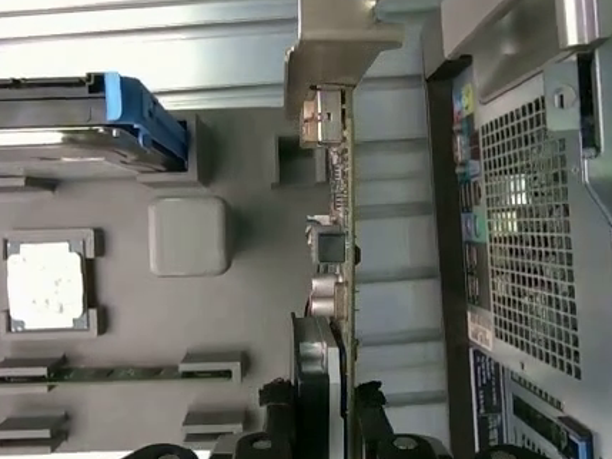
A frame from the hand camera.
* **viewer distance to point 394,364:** 35.0 cm.
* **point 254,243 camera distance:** 34.2 cm.
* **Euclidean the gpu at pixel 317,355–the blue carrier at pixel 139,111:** 10.8 cm.
